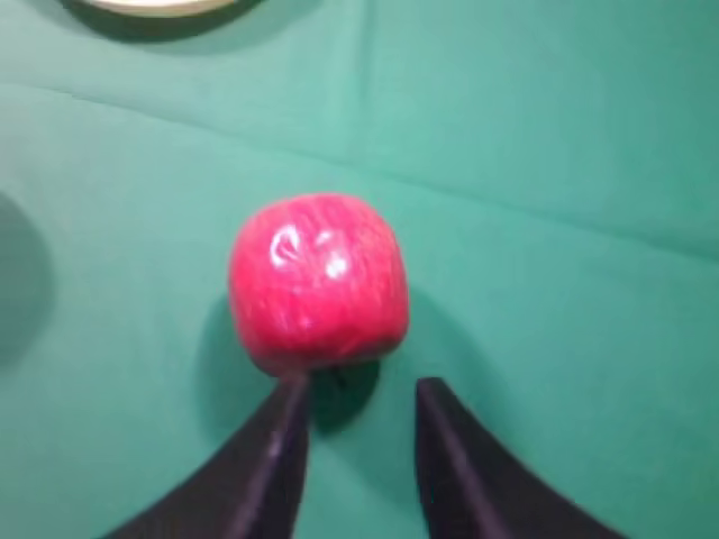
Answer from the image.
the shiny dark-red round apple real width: 62 mm
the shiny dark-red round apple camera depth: 218 mm
